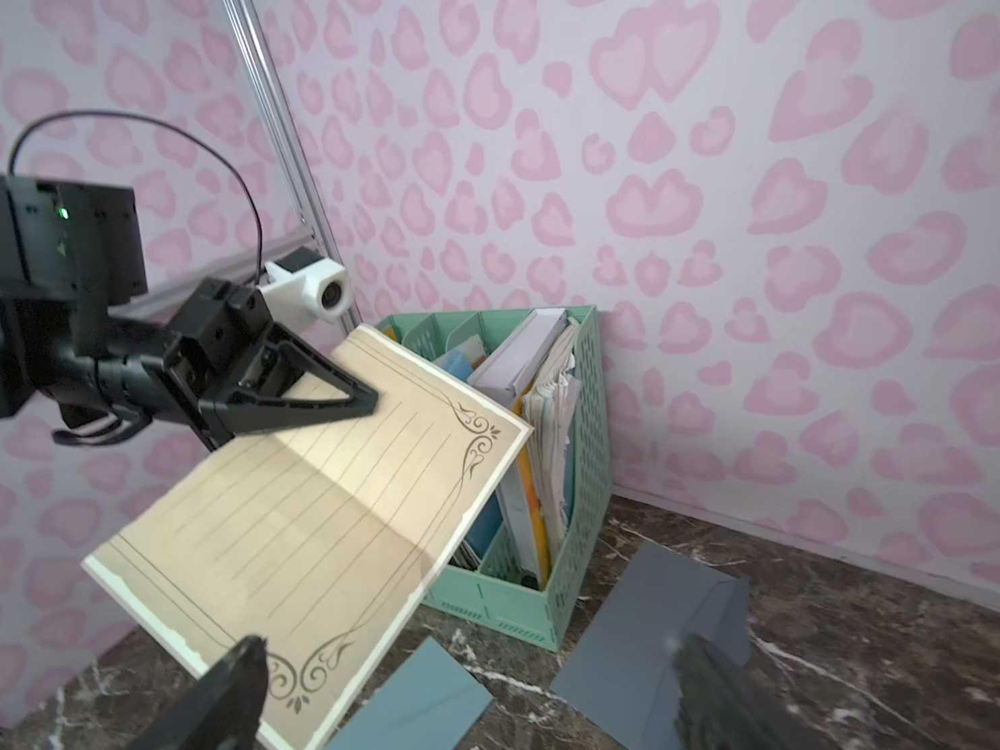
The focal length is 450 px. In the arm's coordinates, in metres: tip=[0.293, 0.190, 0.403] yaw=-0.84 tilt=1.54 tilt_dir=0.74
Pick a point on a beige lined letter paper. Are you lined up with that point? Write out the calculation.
Beige lined letter paper: pixel (318, 531)
Going straight down, the gripper lands: below the image
Gap right in the image ~ -0.089 m
Gap up in the image ~ 0.113 m
Image right, in the arm's axes = (cos(yaw), sin(yaw)) = (cos(-0.84), sin(-0.84)) = (0.667, -0.745)
Image up, in the arm's axes = (-sin(yaw), cos(yaw)) = (0.745, 0.667)
Move = gap right * image right + gap up * image up = -0.089 * (0.667, -0.745) + 0.113 * (0.745, 0.667) = (0.025, 0.142) m
New position = tip + move = (0.293, 0.190) + (0.025, 0.142) = (0.318, 0.332) m
Distance to move = sqrt(0.025**2 + 0.142**2) = 0.144 m
Lined up (within 0.02 m)? 0.144 >= 0.02, so no
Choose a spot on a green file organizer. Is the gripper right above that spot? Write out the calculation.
Green file organizer: pixel (527, 601)
Going straight down, the gripper lands: below the image
Gap right in the image ~ 0.006 m
Gap up in the image ~ 0.269 m
Image right, in the arm's axes = (cos(yaw), sin(yaw)) = (cos(-0.84), sin(-0.84)) = (0.667, -0.745)
Image up, in the arm's axes = (-sin(yaw), cos(yaw)) = (0.745, 0.667)
Move = gap right * image right + gap up * image up = 0.006 * (0.667, -0.745) + 0.269 * (0.745, 0.667) = (0.204, 0.175) m
New position = tip + move = (0.293, 0.190) + (0.204, 0.175) = (0.497, 0.365) m
Distance to move = sqrt(0.204**2 + 0.175**2) = 0.269 m
Lined up (within 0.02 m)? 0.269 >= 0.02, so no
